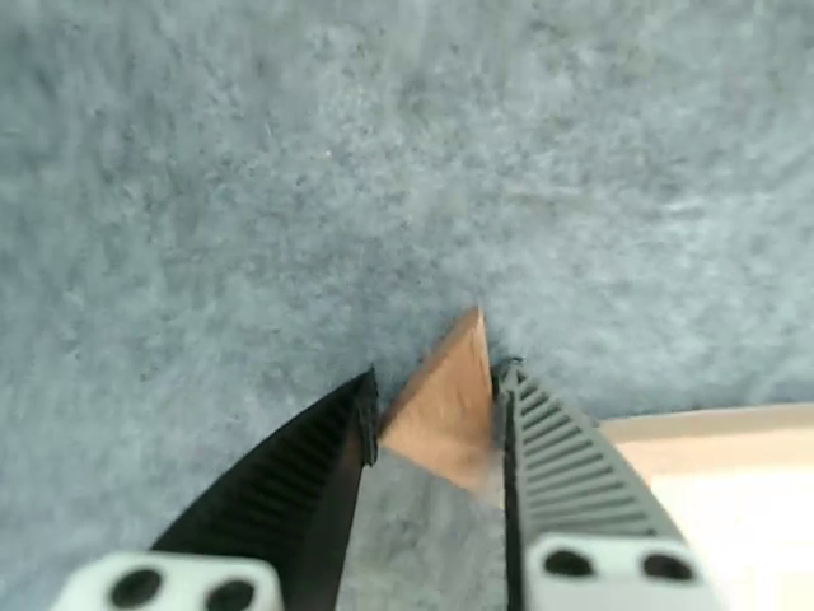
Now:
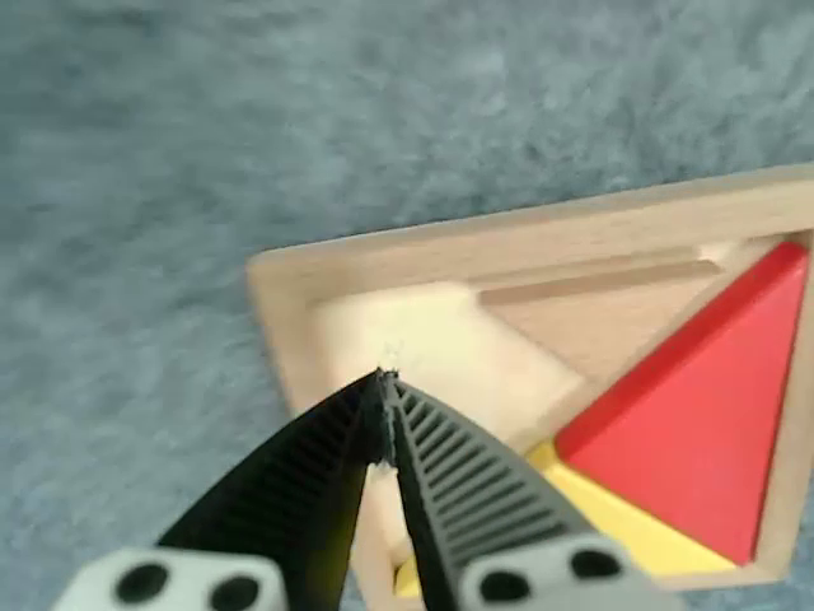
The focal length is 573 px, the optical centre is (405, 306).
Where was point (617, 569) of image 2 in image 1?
on the gripper
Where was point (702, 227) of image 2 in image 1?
out of view
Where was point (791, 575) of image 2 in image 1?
out of view
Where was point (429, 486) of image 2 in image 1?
on the gripper
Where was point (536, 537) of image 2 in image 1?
on the gripper
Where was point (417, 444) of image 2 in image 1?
on the gripper
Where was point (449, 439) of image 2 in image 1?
on the gripper
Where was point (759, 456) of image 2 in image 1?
out of view
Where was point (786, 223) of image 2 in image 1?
out of view
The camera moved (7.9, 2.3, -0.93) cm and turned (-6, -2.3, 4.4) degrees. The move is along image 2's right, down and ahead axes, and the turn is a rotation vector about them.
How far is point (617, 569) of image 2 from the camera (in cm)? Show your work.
Same point in image 1: it moves with the camera, so can't triangulate
Depth by eye ≈ 7.4 cm
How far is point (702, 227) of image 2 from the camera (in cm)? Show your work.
Same point in image 1: out of view, so can't triangulate
Depth by eye ≈ 11.2 cm
